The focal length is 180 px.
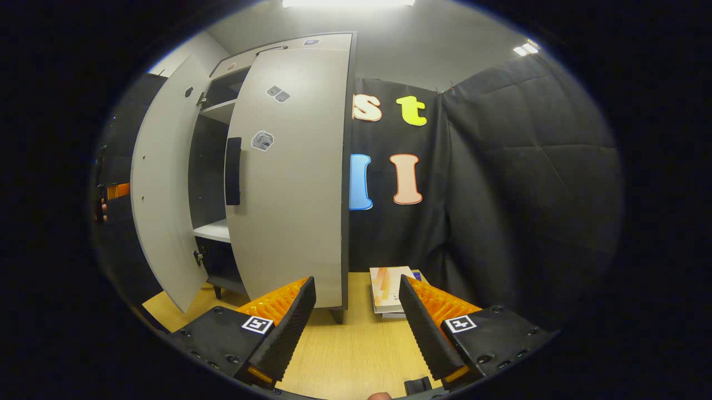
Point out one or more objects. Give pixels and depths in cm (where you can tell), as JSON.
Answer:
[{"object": "white shelf", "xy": [214, 230], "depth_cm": 41.9}, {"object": "wooden table", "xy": [356, 355]}]

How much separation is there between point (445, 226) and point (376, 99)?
3.096 ft

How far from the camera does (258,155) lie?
307mm

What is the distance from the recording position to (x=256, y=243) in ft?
1.118

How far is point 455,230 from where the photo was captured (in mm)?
850

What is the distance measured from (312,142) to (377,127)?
0.673 m

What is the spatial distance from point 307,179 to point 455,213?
0.833 meters

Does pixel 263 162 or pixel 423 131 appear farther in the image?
pixel 423 131

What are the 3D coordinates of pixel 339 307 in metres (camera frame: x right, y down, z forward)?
(-0.046, 0.317, 0.404)

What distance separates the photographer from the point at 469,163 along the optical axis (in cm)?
77.4

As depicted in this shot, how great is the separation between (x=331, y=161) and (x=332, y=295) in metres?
0.363

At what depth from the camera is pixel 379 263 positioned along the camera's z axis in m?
0.902

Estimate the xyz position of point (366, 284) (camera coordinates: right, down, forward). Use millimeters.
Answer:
(43, 407, 717)

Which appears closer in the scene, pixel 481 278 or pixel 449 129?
pixel 481 278

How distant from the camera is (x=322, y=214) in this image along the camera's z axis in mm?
356

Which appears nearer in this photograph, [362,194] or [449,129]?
[362,194]

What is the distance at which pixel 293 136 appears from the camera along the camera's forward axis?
1.032 ft

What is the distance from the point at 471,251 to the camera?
2.421ft
